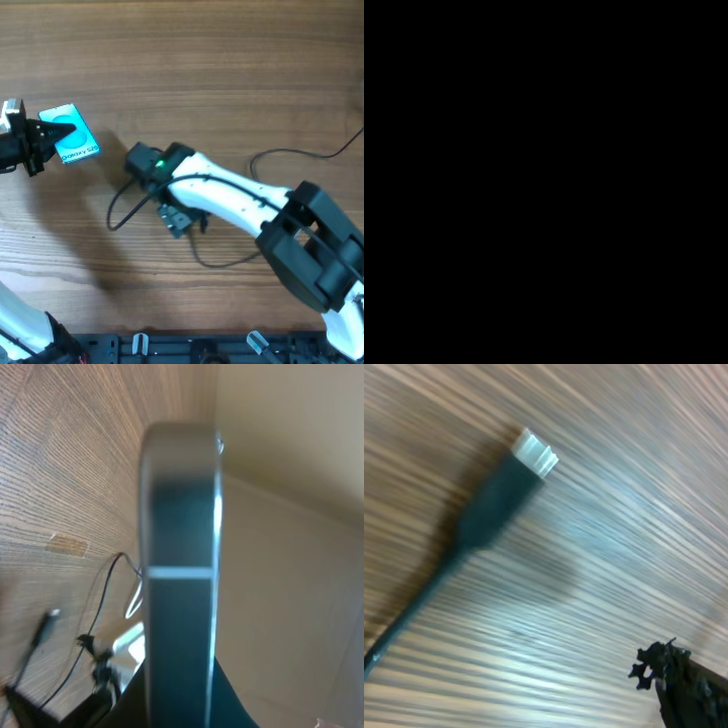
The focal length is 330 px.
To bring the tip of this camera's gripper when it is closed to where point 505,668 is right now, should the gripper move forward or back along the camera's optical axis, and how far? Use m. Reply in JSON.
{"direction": "forward", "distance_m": 0.024}

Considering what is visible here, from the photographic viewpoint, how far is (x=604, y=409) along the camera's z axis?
0.283ft

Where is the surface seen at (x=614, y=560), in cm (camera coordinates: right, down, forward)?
(2.2, 0.5, 11.3)

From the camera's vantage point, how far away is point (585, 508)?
0.323 ft

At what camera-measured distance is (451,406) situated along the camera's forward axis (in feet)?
0.231

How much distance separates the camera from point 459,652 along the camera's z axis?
10.6cm

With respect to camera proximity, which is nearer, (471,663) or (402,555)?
(402,555)

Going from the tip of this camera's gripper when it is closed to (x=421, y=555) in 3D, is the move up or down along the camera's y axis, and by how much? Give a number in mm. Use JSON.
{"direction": "up", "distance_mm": 32}

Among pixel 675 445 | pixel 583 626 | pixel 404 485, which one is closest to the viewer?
pixel 404 485

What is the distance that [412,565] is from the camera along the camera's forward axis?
8.4cm

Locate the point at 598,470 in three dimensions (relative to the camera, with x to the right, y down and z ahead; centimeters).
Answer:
(1.4, -2.1, 9.4)

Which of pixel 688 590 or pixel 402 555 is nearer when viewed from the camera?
pixel 402 555

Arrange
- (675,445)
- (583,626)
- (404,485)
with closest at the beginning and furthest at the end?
(404,485) < (675,445) < (583,626)

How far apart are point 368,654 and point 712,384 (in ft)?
0.408

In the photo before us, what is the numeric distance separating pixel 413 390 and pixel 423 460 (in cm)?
1.5

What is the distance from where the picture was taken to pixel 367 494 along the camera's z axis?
0.233 feet

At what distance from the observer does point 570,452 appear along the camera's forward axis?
0.088 metres

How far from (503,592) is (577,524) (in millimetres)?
30

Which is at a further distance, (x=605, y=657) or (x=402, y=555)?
(x=605, y=657)

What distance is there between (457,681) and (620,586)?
0.066 m

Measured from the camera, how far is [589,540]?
0.344ft

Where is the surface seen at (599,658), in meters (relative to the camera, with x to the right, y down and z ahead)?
(0.021, 0.046, 0.137)

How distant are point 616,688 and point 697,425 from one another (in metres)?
0.112

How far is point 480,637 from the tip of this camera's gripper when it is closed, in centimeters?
1.5

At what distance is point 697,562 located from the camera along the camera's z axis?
131mm

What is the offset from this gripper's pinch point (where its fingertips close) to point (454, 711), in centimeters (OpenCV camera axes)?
(-2.0, 2.7, 2.5)

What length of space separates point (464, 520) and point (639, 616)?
83 mm
